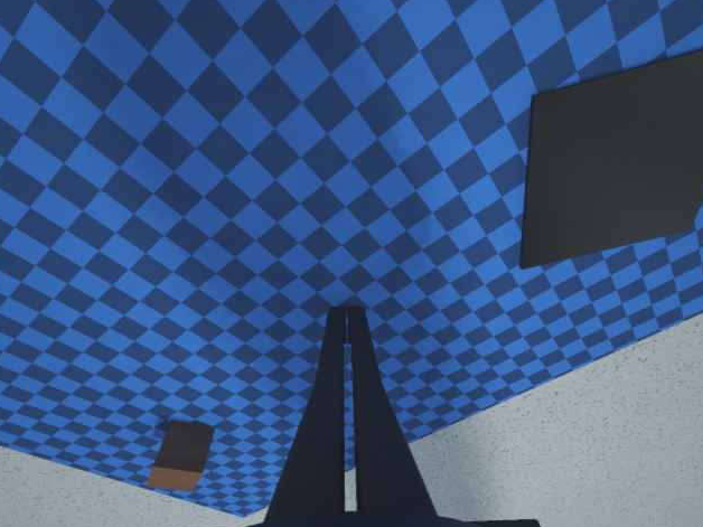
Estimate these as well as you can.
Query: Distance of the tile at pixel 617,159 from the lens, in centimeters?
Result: I'd estimate 11.9 centimeters.
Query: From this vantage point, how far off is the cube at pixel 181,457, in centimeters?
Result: About 18.4 centimeters from the camera.
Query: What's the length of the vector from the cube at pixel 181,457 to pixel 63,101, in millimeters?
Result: Roughly 182 millimeters in a straight line.
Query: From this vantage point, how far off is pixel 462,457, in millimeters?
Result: Somewhere near 256 millimeters.
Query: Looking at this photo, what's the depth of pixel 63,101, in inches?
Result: I'd say 3.8 inches.
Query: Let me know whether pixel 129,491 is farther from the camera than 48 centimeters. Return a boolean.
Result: false
